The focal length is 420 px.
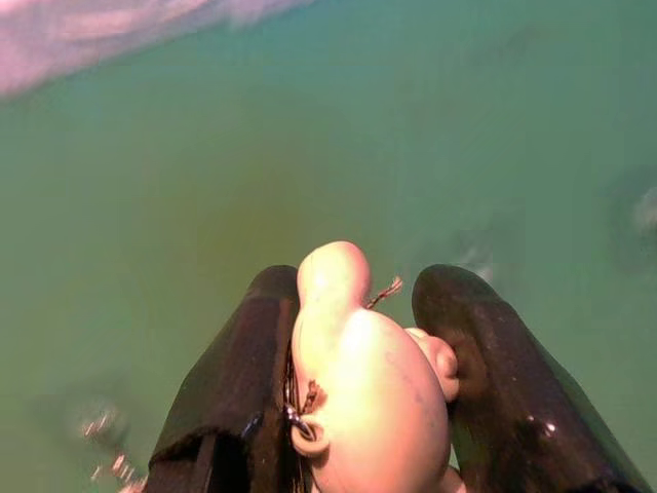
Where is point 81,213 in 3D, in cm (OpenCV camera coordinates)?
(-11.0, -1.5, 18.2)

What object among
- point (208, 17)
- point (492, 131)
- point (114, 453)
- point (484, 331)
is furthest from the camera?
point (114, 453)

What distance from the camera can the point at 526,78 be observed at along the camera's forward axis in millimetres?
171

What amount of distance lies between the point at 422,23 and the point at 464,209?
3.20 inches

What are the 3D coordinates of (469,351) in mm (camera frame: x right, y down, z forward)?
(22, 17, 68)

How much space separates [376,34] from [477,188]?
3.15 inches

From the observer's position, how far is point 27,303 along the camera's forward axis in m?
0.197

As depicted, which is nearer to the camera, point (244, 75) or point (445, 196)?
point (244, 75)

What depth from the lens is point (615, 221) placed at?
20.2cm

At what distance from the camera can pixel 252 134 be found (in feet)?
0.570

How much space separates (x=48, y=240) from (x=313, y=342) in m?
0.174

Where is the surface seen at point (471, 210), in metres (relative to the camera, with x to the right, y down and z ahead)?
(0.065, -0.017, 0.195)

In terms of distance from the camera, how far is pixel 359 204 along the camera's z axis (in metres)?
0.190

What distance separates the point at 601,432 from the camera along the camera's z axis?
57 mm

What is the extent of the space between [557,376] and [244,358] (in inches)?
1.80

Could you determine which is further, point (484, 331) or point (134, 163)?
point (134, 163)

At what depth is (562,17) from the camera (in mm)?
163

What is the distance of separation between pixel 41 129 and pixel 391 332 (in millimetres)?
172

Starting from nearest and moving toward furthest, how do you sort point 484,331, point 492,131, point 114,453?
point 484,331, point 492,131, point 114,453

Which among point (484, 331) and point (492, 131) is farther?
point (492, 131)

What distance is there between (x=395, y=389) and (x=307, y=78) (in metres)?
0.139

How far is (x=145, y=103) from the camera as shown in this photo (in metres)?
0.165

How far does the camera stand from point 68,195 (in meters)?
0.178
